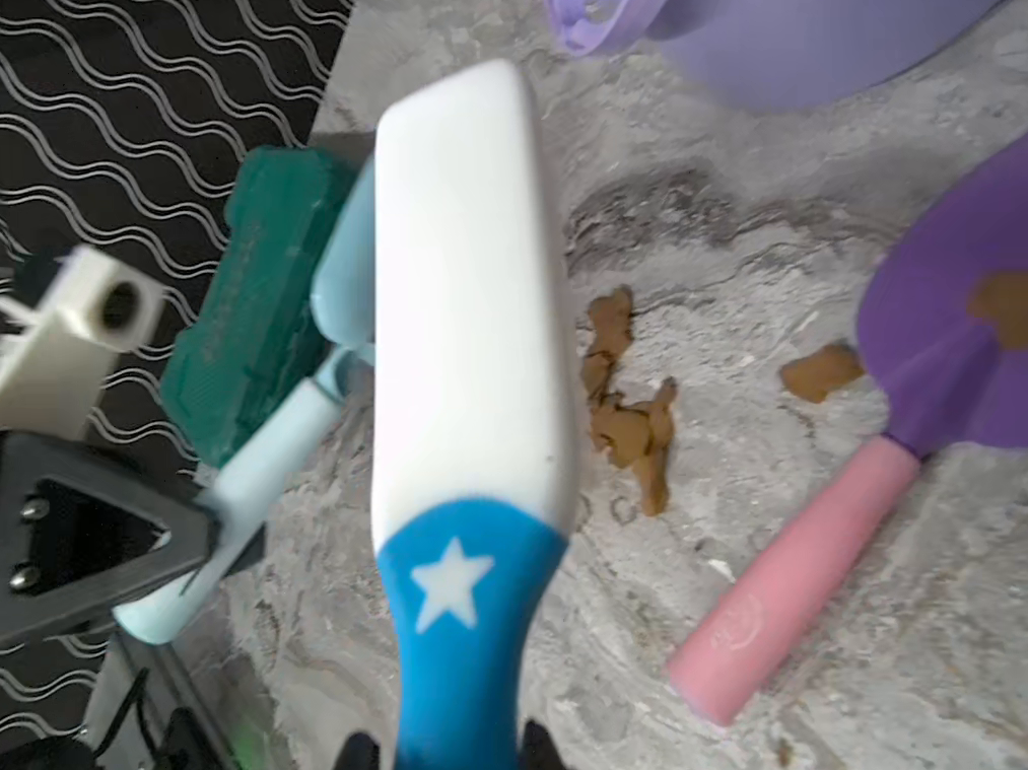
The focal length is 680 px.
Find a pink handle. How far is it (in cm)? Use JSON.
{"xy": [766, 612], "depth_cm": 21.6}
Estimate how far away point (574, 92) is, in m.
0.40
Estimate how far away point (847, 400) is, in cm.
24.5
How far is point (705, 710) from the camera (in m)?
0.22
